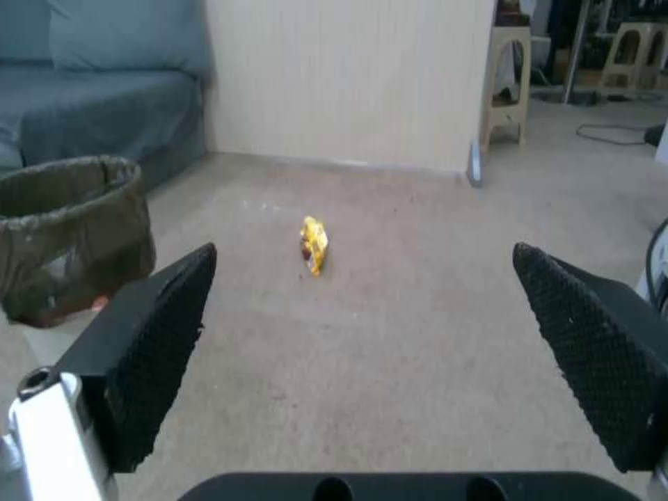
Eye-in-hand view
Check whether the distance from the camera to the yellow wrapper located at [314, 245] is below 200 centimeters. Yes or no? -> Yes.
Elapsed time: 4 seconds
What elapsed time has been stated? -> 4 seconds
I need to know which is nearer the camera, pixel [220, 76] or pixel [647, 108]. -> Pixel [220, 76].
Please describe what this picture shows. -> The picture shows an indoor floor seen between two black gripper fingers, with a crumpled yellow item on the floor, a lined bin and a blue-grey sofa to the left, and stools in the background.
The trash bin located at [67, 236] from the yellow wrapper located at [314, 245], distance? In centimetres, please. Roughly is fine. -> Approximately 55 centimeters.
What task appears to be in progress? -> The gripper appears to be approaching a piece of litter on the floor to pick it up.
Tell me which of pixel [400, 234] and the trash bin located at [67, 236] is more distant from the lens. -> Pixel [400, 234].
